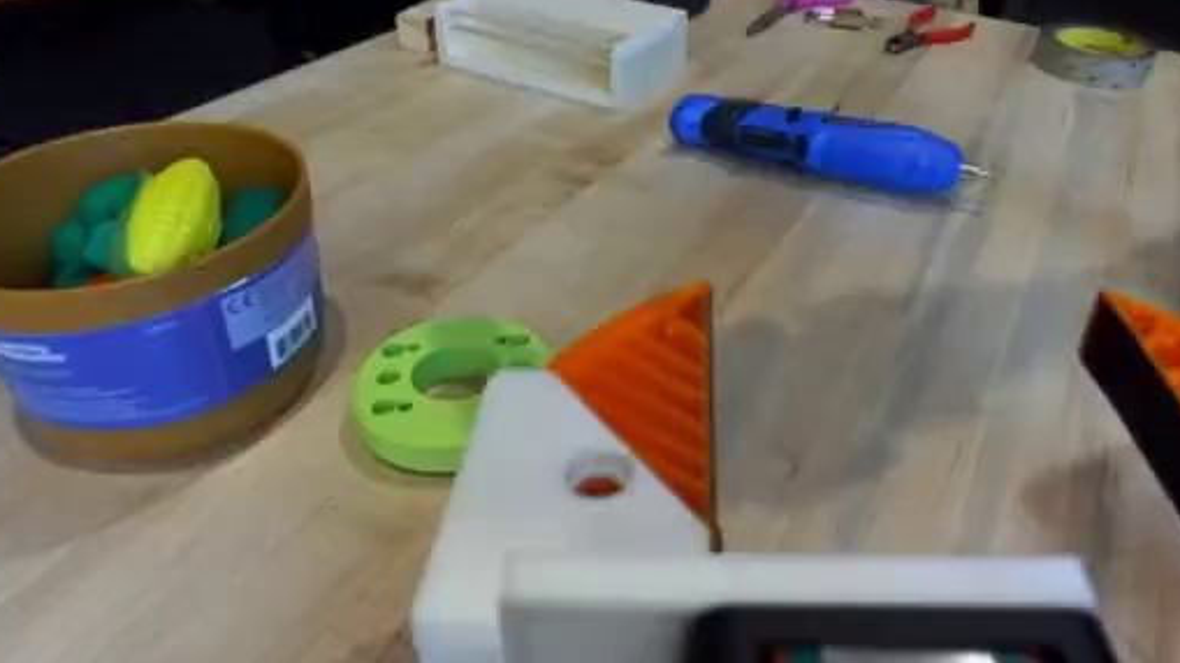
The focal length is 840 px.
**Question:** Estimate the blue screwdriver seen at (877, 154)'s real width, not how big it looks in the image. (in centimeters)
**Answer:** ~4.3 cm

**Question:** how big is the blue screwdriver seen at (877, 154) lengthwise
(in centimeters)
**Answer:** ~20.5 cm

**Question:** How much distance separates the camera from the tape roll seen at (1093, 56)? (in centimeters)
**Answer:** ~76.2 cm

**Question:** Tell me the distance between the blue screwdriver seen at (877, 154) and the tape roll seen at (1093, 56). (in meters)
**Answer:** ~0.330 m

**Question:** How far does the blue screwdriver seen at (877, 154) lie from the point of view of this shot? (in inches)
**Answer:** ~22.0 in

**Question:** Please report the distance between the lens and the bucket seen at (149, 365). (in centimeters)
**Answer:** ~31.7 cm

